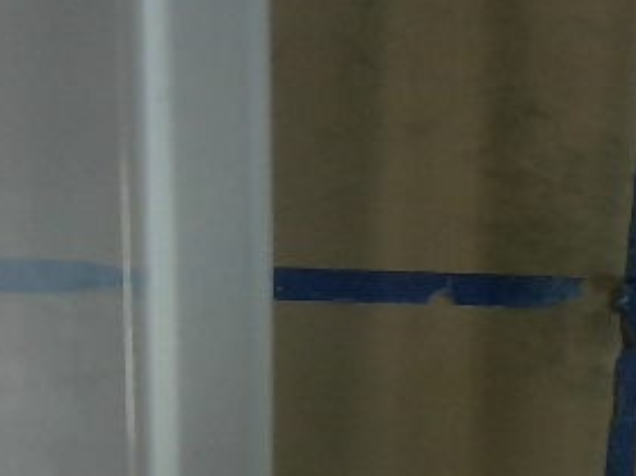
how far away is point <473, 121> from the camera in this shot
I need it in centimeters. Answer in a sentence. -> Point <473, 121> is at a depth of 31.3 centimeters.
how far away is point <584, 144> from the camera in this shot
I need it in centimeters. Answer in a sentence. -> Point <584, 144> is at a depth of 31.4 centimeters.
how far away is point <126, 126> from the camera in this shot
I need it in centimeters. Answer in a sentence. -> Point <126, 126> is at a depth of 31.2 centimeters.
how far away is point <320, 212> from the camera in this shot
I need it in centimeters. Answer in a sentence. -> Point <320, 212> is at a depth of 31.7 centimeters.
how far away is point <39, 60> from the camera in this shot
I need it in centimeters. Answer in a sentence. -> Point <39, 60> is at a depth of 31.0 centimeters.
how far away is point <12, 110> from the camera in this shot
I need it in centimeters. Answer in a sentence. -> Point <12, 110> is at a depth of 31.1 centimeters.
